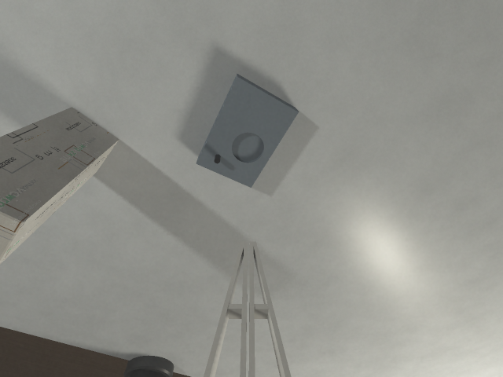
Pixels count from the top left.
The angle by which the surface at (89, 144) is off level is 90 degrees.
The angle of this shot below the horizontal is 58 degrees.
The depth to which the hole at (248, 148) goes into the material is 0.4 centimetres.
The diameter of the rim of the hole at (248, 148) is 3.1 centimetres.
